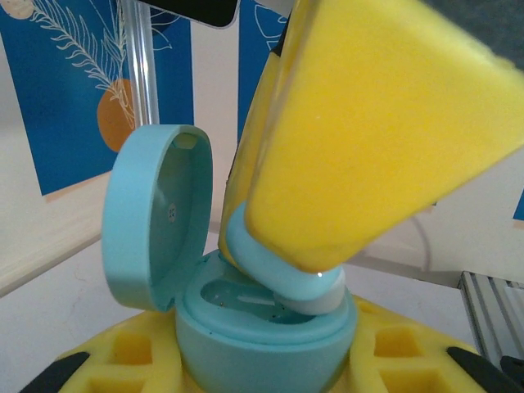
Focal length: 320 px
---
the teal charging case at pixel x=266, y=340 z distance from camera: 5.4 cm
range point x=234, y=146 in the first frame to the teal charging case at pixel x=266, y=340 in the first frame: 68.4 cm
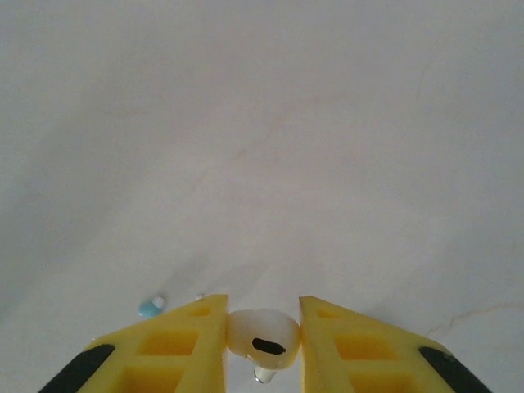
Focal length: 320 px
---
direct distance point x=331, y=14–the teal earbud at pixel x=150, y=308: 37.4 cm
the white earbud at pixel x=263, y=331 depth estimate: 8.3 cm
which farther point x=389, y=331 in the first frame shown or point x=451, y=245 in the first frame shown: Point x=451, y=245 in the first frame shown
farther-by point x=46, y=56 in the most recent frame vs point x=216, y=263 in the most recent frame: 6.0 cm
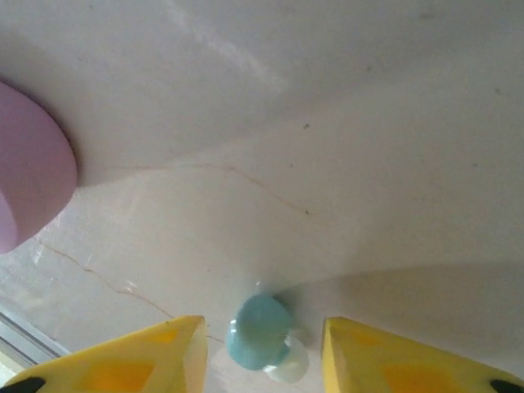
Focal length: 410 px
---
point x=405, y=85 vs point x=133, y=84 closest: Point x=405, y=85
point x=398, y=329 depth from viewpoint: 9.5 cm
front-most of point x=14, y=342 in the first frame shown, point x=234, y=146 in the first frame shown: Point x=14, y=342 in the first frame shown
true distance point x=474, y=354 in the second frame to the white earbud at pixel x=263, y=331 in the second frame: 31.0 cm
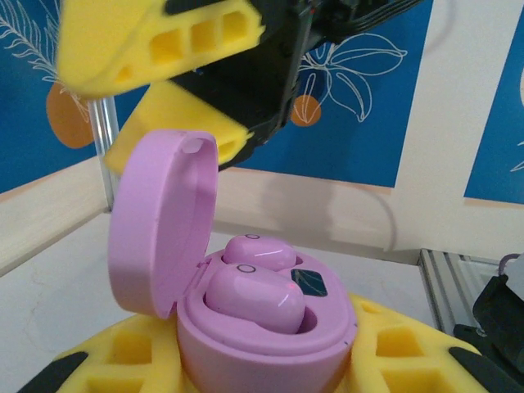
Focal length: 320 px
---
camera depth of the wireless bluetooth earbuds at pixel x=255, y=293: 6.1 cm
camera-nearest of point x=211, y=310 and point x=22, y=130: Point x=211, y=310
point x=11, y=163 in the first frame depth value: 51.7 cm
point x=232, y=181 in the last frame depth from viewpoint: 72.6 cm
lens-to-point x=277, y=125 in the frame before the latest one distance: 7.8 cm
